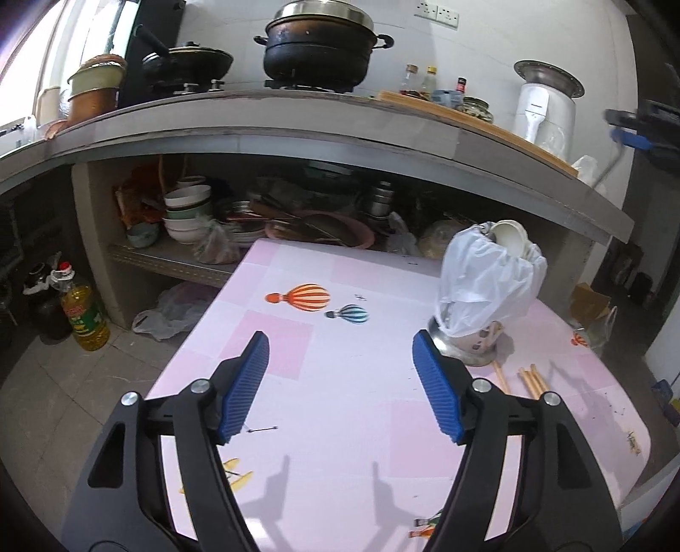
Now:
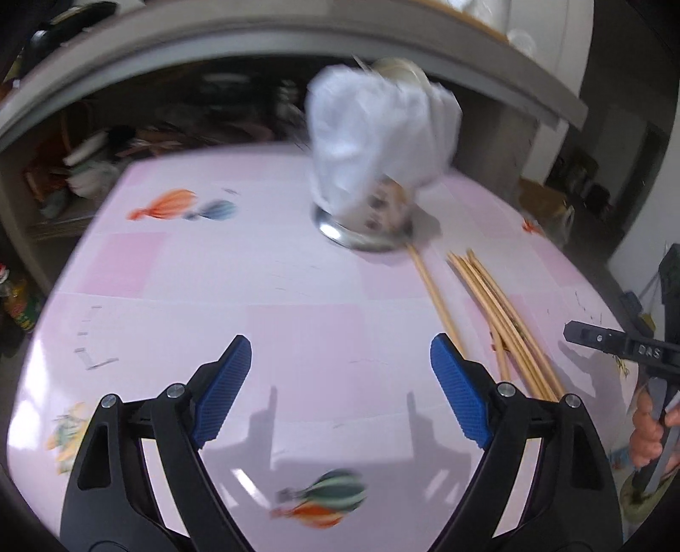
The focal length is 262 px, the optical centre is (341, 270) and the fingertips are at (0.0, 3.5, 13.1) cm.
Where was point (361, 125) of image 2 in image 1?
[490, 284]
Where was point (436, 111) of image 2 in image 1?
[535, 274]
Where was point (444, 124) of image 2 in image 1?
[537, 282]
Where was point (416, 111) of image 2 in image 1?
[525, 279]
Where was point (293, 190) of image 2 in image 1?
[409, 304]
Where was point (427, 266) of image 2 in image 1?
[505, 377]
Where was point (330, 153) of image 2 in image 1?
[461, 296]
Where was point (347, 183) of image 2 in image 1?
[469, 320]
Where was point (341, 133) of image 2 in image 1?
[473, 285]
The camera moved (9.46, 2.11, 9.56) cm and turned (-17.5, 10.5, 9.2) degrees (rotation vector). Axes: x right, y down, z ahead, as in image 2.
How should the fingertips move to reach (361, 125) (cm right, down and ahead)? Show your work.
Same point in image 1: (490, 284)
Lens distortion: too large to triangulate
Estimated depth ≈ 17.3 cm
Right of the camera ≈ 1.5 cm
Down from the camera ≈ -10.8 cm
Offset = (right, down, depth) - fingertips = (1.5, -10.8, 17.3) - (0.0, 3.5, 13.1) = (1.5, -14.3, 4.2) cm
Between the fingers? no
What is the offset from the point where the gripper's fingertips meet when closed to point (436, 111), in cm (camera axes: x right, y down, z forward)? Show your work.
Same point in image 1: (535, 274)
Lens distortion: too large to triangulate
Estimated depth ≈ 16.9 cm
Right of the camera ≈ 7.5 cm
Down from the camera ≈ -12.6 cm
Offset = (right, down, depth) - fingertips = (7.5, -12.6, 16.9) - (0.0, 3.5, 13.1) = (7.5, -16.1, 3.8) cm
Between the fingers? no
